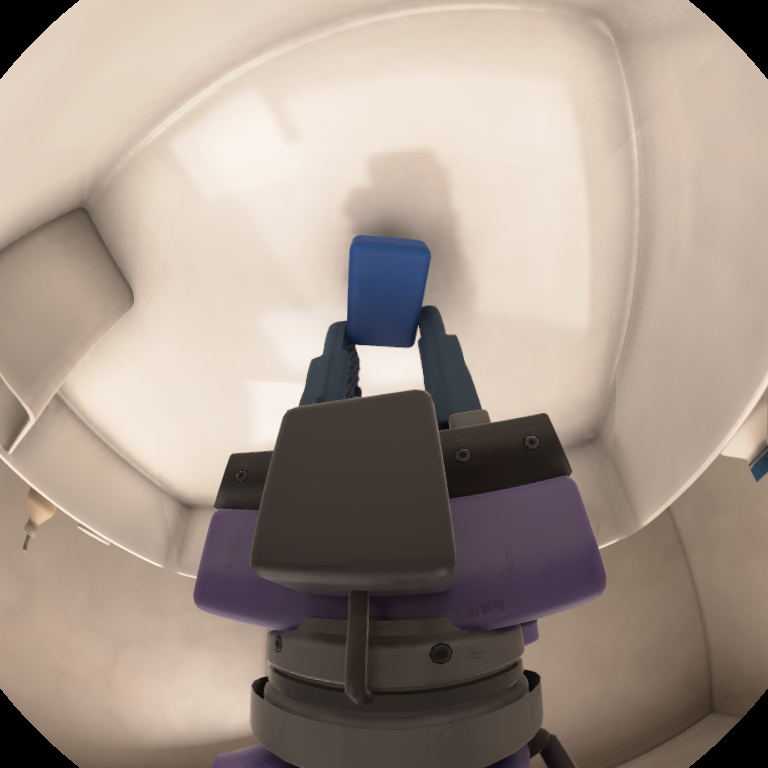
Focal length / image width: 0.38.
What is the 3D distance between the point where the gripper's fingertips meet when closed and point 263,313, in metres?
0.08

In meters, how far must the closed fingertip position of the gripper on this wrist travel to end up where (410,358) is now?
0.04

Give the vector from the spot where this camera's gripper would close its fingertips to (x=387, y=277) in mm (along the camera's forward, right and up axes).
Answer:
(-39, 0, 18)

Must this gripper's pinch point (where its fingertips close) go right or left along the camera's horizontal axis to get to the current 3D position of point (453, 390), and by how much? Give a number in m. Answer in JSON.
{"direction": "right", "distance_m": 0.022}

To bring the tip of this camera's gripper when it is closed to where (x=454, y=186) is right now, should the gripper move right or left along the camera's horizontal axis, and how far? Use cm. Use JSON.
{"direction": "right", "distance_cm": 3.4}

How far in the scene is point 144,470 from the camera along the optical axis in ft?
1.05

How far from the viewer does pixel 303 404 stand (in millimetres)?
107

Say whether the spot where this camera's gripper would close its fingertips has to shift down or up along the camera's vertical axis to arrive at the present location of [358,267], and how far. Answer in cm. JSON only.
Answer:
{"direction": "up", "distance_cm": 2.2}

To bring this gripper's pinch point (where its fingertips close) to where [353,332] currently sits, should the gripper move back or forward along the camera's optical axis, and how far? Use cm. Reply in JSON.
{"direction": "back", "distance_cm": 2.0}

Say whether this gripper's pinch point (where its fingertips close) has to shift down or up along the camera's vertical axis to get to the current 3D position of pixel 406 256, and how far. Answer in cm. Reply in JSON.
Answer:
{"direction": "up", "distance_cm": 2.5}

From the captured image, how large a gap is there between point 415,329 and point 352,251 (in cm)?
4.7

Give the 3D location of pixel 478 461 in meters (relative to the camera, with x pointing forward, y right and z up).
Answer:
(0.066, 0.022, -0.018)

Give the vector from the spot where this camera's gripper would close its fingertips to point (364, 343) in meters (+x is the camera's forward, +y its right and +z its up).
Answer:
(-0.015, -0.011, -0.007)

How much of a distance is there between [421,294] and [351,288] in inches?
1.19

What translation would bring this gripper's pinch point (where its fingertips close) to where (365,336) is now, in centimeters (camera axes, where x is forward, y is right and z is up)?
(-1.8, -1.0, -0.4)

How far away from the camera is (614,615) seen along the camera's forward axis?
1.20 meters

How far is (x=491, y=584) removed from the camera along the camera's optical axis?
0.144 ft

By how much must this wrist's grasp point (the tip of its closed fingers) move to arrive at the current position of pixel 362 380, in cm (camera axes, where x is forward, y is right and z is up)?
(5.3, -1.7, -2.4)

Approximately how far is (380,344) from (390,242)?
0.05m

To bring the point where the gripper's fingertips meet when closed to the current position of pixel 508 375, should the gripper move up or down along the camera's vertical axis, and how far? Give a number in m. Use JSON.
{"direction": "down", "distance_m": 0.020}
